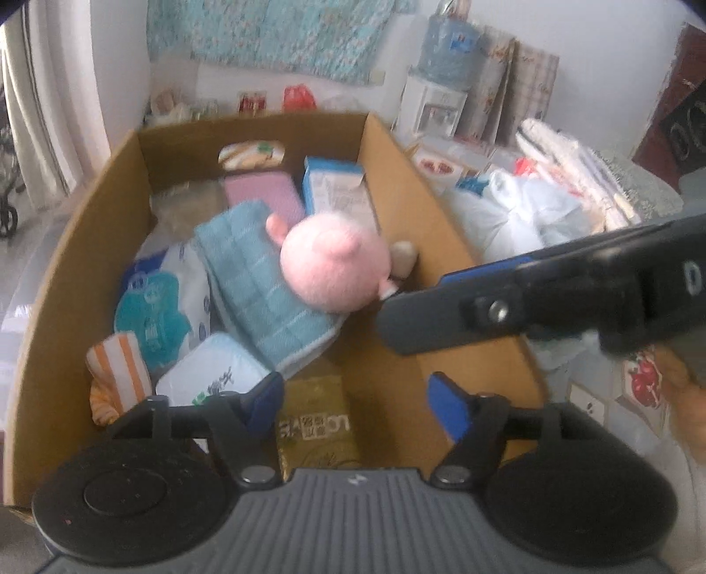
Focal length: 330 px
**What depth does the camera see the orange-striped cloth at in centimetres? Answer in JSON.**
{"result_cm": 15.6}

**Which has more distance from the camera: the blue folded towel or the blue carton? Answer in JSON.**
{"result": "blue carton"}

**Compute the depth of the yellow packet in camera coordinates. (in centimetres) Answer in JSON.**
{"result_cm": 20.2}

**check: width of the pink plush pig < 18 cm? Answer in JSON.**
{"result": true}

